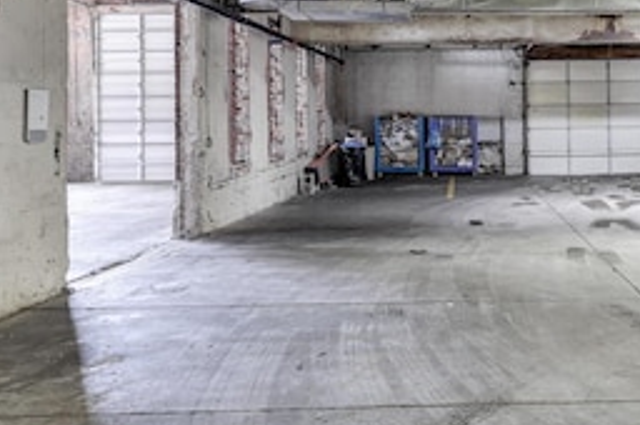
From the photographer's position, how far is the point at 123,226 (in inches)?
407

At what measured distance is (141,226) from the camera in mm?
10261

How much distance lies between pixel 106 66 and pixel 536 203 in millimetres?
10186

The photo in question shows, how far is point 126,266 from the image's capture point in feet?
24.6

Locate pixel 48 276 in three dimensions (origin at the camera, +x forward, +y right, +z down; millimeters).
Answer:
(6346, -1991, 435)

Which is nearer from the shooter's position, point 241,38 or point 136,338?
point 136,338

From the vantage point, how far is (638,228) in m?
8.05

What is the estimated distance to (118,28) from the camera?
16387 millimetres

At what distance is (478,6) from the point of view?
877cm

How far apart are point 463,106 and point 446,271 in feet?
35.4

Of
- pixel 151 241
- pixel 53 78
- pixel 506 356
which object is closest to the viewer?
pixel 506 356

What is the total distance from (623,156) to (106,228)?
1106 cm

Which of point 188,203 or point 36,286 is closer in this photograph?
point 36,286

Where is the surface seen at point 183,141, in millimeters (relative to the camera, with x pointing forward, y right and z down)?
(8942, -1501, -893)

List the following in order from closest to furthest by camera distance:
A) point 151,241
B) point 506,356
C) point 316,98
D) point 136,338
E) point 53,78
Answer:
point 506,356, point 136,338, point 53,78, point 151,241, point 316,98

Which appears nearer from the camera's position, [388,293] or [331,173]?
[388,293]

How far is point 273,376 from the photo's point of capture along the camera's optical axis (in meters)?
4.08

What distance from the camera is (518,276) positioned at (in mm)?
5927

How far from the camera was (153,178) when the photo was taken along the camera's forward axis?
16.7m

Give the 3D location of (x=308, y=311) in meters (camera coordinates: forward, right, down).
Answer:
(5.30, -0.02, 0.68)

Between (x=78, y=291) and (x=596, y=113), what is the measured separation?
41.1ft

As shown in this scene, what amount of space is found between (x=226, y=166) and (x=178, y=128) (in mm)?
1204

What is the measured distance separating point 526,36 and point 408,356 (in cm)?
964
